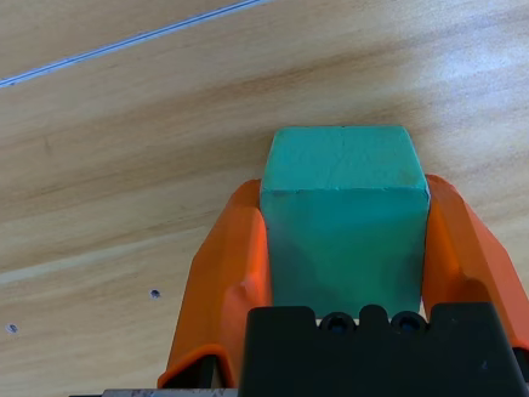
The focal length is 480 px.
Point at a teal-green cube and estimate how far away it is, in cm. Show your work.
Location: (343, 202)
Edge pixels: (266, 223), (426, 219)
Size in the image = sqrt((426 - 266)**2 + (223 - 219)**2) = 160 px
Actual size ~ 3.9 cm
Depth = focal length * actual size / size in the image = 480 * 3.9 / 160 = 11.7 cm
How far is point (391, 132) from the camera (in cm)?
14.0
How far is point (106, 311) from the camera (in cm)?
18.8
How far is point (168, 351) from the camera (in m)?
0.195
